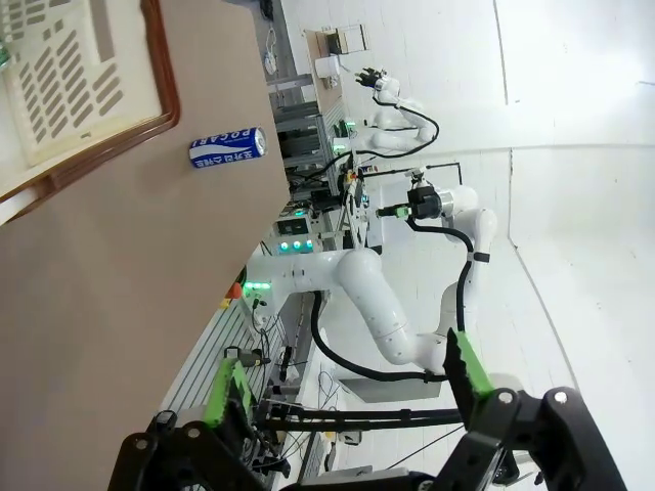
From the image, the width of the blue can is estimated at two inches.
